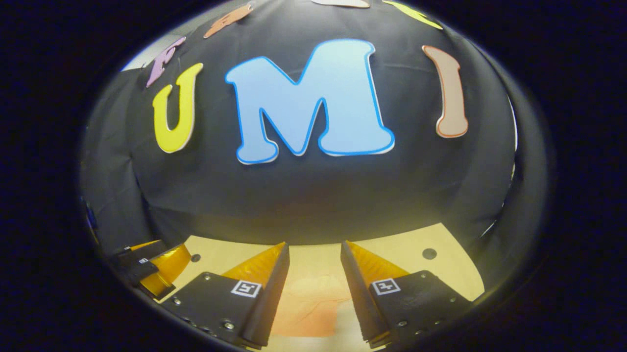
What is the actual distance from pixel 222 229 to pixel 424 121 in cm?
70.6

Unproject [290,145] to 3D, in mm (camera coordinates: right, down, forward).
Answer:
(-47, -78, 305)

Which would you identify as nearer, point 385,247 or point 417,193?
point 417,193

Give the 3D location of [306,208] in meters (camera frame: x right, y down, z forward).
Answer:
(-0.019, 0.082, 0.397)

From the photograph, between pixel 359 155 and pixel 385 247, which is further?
pixel 385 247

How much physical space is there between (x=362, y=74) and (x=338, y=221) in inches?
16.68

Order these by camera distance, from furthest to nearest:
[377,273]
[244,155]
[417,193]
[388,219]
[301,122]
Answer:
[388,219], [417,193], [244,155], [301,122], [377,273]

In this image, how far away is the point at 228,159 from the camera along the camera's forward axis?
0.327m

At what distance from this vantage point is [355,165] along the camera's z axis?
0.327 meters

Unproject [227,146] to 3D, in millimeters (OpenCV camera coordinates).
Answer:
(-199, -86, 312)

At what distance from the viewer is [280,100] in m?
0.264

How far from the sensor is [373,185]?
0.355m

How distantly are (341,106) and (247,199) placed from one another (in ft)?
1.107

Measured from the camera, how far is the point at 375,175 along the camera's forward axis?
0.341 metres

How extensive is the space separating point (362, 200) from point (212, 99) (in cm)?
46.7

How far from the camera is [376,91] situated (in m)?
0.246

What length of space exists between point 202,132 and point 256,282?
383 mm

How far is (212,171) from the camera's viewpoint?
344 mm

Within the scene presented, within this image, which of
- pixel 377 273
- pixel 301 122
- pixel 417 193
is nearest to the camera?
pixel 377 273

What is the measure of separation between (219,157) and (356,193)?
1.145 ft

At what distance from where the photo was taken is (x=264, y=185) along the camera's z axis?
358 mm

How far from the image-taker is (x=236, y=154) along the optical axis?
320 mm

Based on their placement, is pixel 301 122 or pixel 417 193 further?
pixel 417 193
